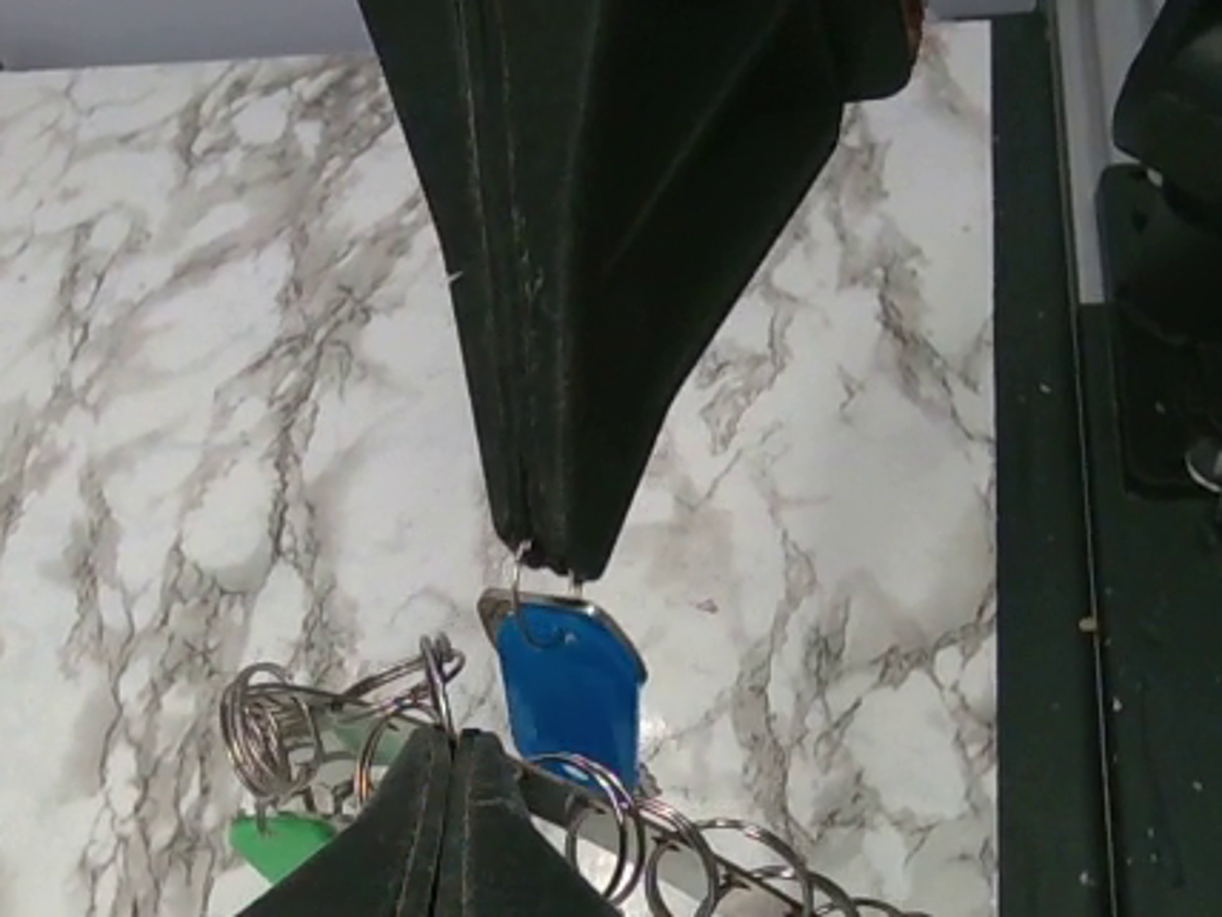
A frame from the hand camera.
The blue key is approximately 2.0 centimetres in width.
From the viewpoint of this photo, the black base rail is 40.6 centimetres away.
